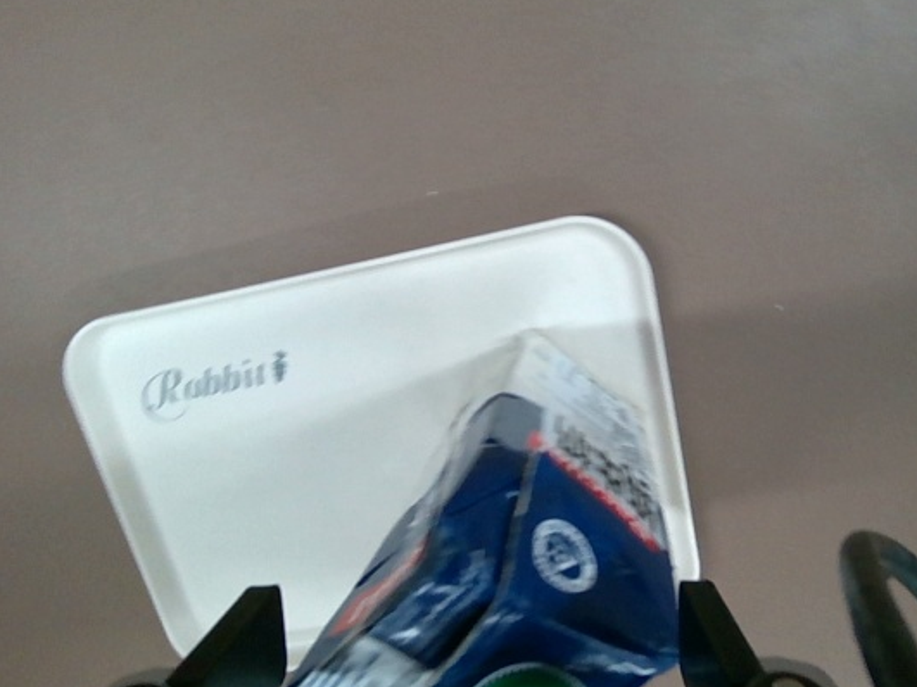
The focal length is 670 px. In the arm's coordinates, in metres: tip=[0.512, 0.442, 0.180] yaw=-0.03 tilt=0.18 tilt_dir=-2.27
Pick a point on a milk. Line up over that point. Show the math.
Milk: at (522, 572)
Spot straight below the gripper: (481, 592)
Offset right in the picture ≈ 0.012 m
Offset up in the picture ≈ 0.016 m
Picture right, in the arm's axes = (cos(yaw), sin(yaw)) = (cos(-0.03), sin(-0.03)) = (1.000, -0.030)
Picture up, in the arm's axes = (-sin(yaw), cos(yaw)) = (0.030, 1.000)
Move = offset right × picture right + offset up × picture up = 0.012 × (1.000, -0.030) + 0.016 × (0.030, 1.000) = (0.012, 0.016) m
New position = tip + move = (0.512, 0.442) + (0.012, 0.016) = (0.524, 0.458) m
Distance to move = √(0.012² + 0.016²) = 0.02000 m
Lined up to begin with (within 0.02 m)? 0.02000 ≥ 0.02, so no
